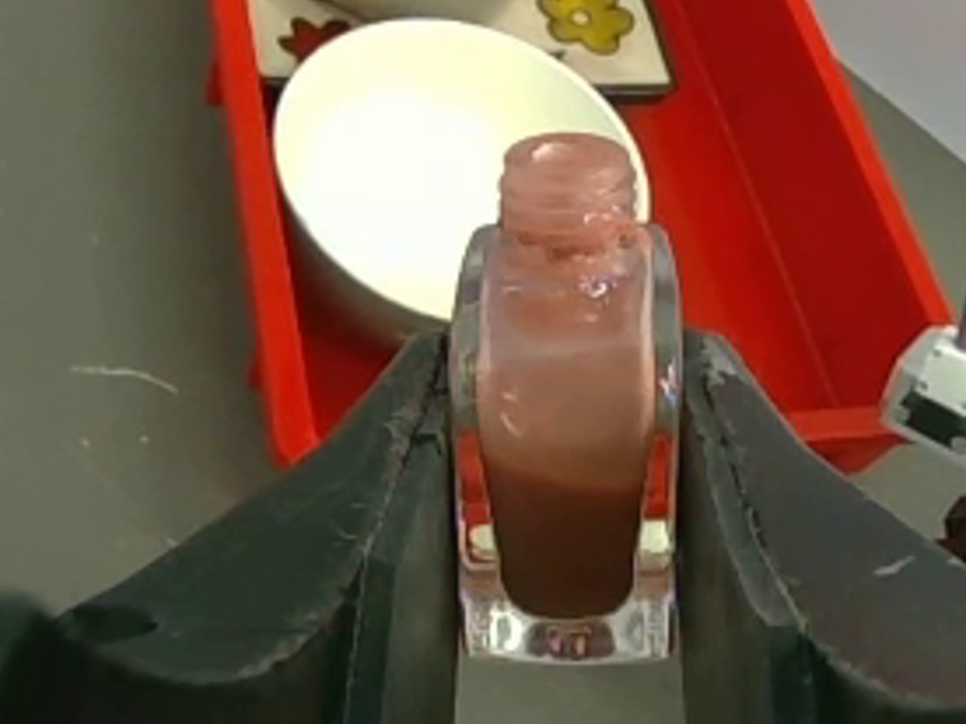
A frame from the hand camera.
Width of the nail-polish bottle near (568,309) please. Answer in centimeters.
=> 1.9 centimeters
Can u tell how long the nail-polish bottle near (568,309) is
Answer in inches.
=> 1.9 inches
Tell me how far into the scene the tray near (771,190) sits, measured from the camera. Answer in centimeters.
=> 68.4 centimeters
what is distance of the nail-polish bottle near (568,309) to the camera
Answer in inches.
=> 4.6 inches
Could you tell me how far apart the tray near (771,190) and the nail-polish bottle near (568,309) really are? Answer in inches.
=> 22.7 inches
